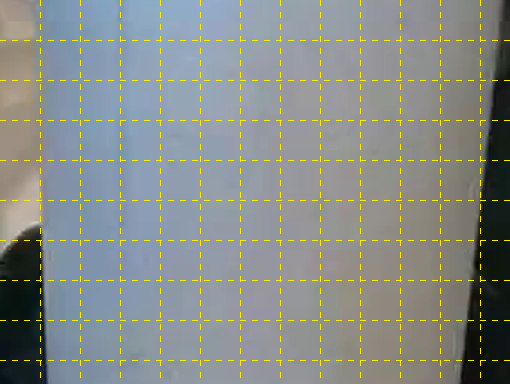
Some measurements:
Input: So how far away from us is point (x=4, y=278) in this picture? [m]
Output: About 0.076 meters from the camera.
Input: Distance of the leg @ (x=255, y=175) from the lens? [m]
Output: 0.058 meters.
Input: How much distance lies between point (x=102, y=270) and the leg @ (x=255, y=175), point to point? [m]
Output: The distance is about 0.016 meters.
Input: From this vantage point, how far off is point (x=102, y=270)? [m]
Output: About 0.062 meters.
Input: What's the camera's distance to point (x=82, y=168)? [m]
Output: It's roughly 0.061 meters from the lens.
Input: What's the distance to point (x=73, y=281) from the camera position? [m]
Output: It's 0.064 meters away.
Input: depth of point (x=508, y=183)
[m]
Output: Its depth is about 0.463 meters.
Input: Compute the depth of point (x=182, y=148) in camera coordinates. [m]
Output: Maybe 0.057 meters.
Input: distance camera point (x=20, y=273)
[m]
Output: Roughly 0.077 meters from the viewpoint.
